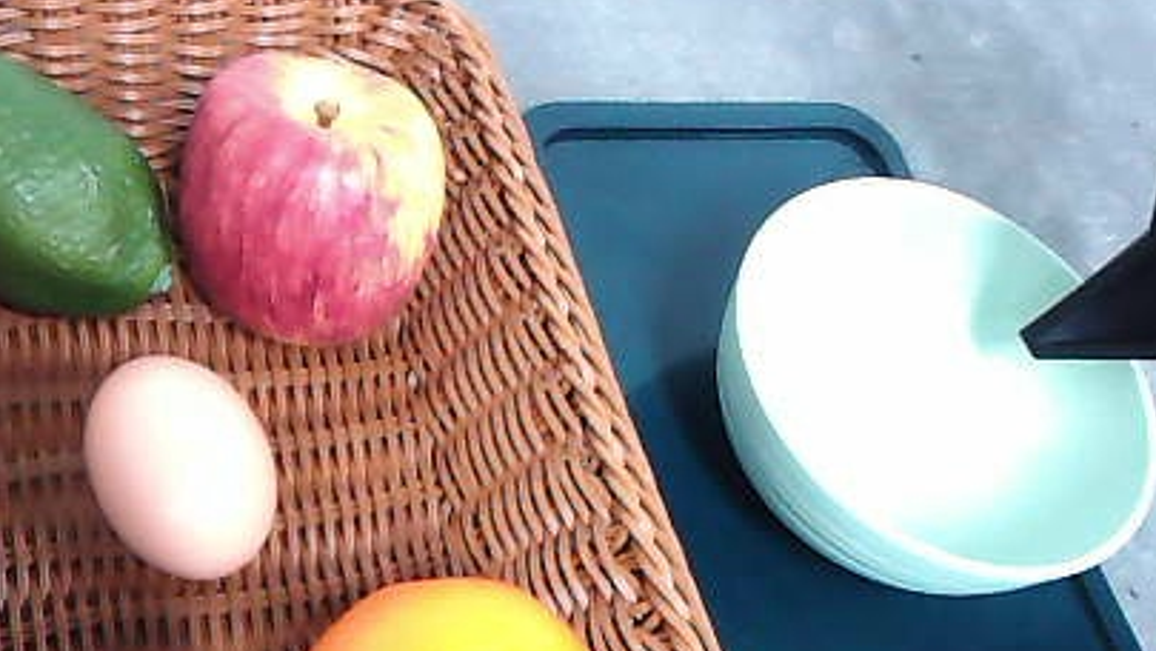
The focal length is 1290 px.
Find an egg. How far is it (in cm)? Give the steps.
Position in the image: (175, 446)
Edges: (179, 358), (179, 575)
Size in pixels = 575 - 358 = 217 px
Physical size ~ 5.5 cm
Depth = focal length * physical size / size in pixels = 1290 * 5.5 / 217 = 32.7 cm
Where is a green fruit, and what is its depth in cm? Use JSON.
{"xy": [4, 175], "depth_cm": 31.8}
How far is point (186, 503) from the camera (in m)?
0.30
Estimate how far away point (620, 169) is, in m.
0.46
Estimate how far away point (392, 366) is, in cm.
38.6
